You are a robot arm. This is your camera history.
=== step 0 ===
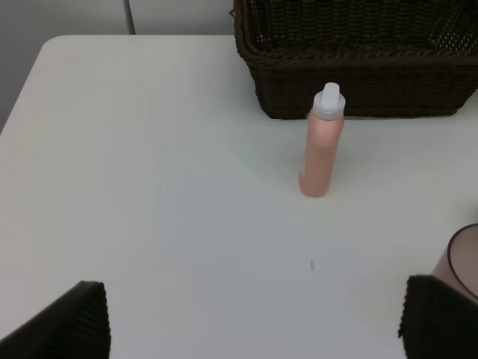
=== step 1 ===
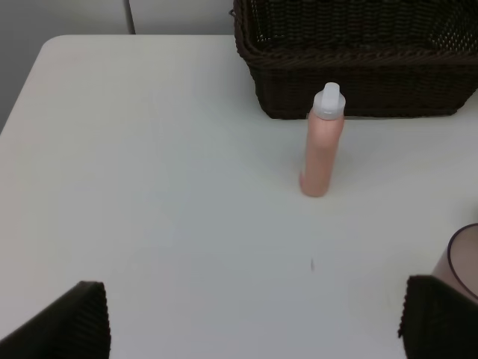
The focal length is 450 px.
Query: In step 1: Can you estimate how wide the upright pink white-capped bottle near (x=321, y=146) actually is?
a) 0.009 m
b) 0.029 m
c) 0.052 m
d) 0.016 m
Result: b)
